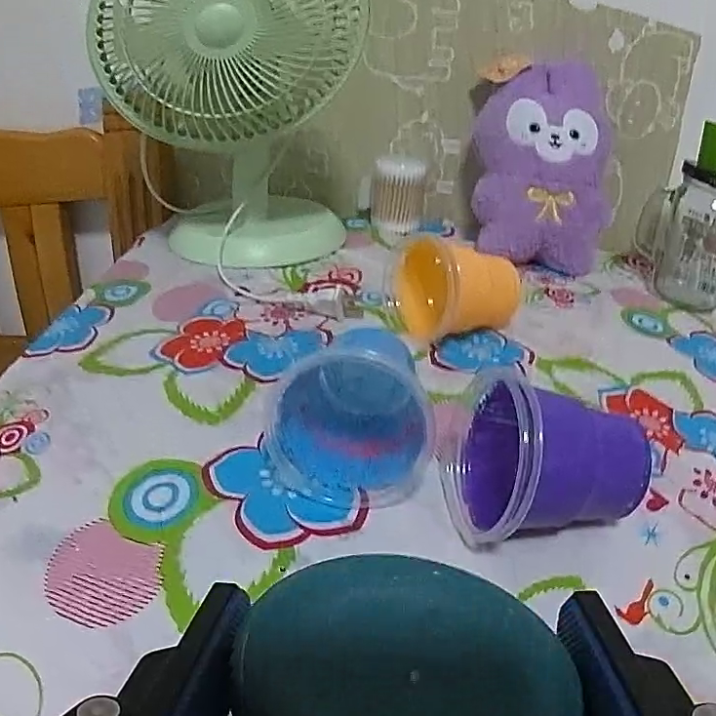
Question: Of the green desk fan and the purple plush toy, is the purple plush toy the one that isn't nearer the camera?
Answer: yes

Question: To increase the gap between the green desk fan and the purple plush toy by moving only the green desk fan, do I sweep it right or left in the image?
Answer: left

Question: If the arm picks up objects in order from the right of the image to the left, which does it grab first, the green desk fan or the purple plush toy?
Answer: the purple plush toy

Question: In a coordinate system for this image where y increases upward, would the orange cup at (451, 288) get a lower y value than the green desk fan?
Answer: yes

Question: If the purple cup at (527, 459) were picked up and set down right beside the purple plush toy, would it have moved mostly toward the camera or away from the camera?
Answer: away from the camera

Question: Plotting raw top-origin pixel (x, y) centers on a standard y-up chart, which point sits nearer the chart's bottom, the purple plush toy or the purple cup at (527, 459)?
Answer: the purple plush toy

